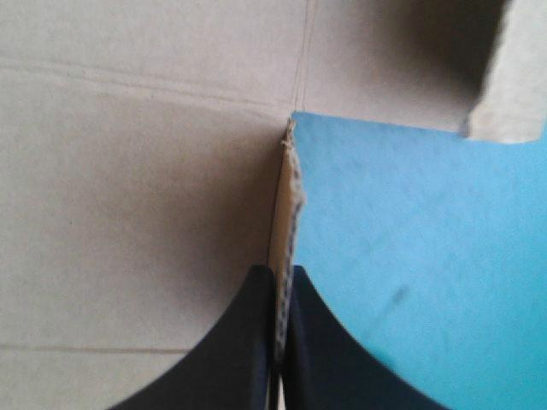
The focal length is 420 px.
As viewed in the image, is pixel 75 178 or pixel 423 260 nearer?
pixel 75 178

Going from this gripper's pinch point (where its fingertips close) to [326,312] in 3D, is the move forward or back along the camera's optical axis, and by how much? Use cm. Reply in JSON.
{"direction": "back", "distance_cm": 3.0}

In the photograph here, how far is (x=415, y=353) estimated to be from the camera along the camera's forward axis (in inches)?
8.69

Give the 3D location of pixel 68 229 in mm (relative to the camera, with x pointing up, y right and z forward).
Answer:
(-17, -78, 164)

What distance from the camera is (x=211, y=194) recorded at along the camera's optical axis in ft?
0.563

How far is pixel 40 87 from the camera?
0.487ft

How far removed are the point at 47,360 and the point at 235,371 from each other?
145mm

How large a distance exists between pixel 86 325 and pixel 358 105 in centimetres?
14.5

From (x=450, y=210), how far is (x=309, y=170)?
74 millimetres

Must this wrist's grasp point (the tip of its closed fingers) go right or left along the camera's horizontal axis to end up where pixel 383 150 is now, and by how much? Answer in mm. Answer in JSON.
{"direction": "right", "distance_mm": 47}

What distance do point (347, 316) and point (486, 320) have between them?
79mm

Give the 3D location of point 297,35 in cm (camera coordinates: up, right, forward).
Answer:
(5.7, 0.9, 16.2)

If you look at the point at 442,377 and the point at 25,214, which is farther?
the point at 442,377

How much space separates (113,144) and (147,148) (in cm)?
1.2

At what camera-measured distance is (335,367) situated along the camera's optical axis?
0.234 ft

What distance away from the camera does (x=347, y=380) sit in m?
0.067

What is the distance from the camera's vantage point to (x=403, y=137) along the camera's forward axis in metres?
0.185

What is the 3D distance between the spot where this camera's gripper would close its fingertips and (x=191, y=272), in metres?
0.067

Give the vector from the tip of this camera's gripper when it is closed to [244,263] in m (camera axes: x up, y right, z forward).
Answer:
(-0.002, -0.014, 0.060)

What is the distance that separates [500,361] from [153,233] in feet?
0.661

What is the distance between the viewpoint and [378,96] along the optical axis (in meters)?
0.177

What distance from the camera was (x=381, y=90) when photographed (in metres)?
0.176

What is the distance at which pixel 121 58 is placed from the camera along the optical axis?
151 millimetres

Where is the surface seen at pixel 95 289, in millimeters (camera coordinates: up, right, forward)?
(-42, -72, 172)
